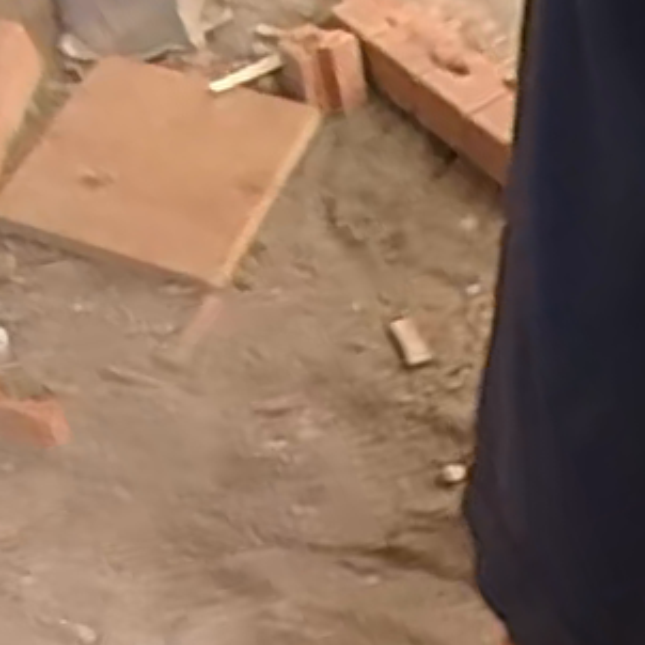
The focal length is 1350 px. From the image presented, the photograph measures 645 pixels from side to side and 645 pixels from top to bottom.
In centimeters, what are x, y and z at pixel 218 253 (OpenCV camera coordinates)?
(-5.3, -3.5, 72.1)

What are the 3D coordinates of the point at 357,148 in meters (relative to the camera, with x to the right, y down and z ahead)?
(0.020, -0.095, 0.754)

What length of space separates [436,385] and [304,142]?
6.71 inches

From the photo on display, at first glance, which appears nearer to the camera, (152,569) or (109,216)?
(152,569)

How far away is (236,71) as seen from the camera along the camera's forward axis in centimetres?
78.9

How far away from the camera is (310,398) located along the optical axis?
670mm

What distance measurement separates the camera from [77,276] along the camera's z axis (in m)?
0.723

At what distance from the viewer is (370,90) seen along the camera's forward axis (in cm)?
75.3

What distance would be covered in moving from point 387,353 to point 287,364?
50 mm

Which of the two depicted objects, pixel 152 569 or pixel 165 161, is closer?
pixel 152 569

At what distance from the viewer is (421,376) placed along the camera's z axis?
2.177 feet

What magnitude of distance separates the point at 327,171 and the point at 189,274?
0.099 m

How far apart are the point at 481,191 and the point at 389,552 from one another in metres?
0.225

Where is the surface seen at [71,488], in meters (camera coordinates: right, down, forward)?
(-0.117, 0.079, 0.653)

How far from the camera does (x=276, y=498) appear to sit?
2.085ft

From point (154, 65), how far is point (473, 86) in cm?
18.6

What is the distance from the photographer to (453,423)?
2.105 feet

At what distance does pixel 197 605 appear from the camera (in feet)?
2.013

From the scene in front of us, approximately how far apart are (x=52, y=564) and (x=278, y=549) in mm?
102

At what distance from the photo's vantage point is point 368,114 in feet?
2.474
